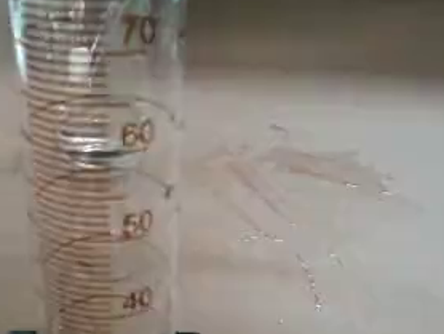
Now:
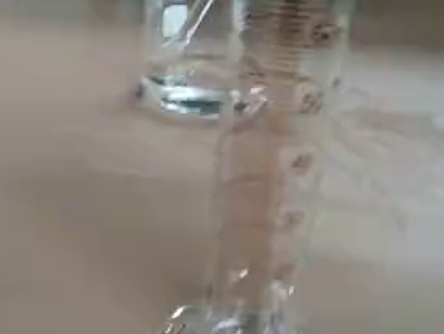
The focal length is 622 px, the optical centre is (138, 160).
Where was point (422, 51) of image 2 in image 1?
[347, 77]
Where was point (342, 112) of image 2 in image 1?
[257, 155]
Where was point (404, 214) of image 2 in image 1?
[321, 282]
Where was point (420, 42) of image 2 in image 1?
[346, 66]
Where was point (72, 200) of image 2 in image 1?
out of view
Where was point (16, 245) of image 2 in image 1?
out of view
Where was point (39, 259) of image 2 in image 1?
out of view
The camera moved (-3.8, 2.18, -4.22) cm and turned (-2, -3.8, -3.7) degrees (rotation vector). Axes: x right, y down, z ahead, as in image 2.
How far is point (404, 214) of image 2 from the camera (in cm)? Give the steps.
Match in image 1: (321, 282)
Lens distortion: small
Corrected for the turn = (321, 282) rotated by (2, 3.8, 3.7) degrees = (358, 275)
Shift in y = 275 - 214 = 61 px
Pixels from centre = 275 - 160 = 115 px
Depth = (focal length · move down - pixels from centre · move ahead) / shift = (622 · 2.18 - 115 · (-4.22)) / 61 = (1355.96 - (-485.3)) / 61 = 1841.26 / 61 = 30.2 cm
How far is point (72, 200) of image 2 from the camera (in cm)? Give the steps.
Match in image 1: out of view, so can't triangulate
Depth ≈ 30.2 cm
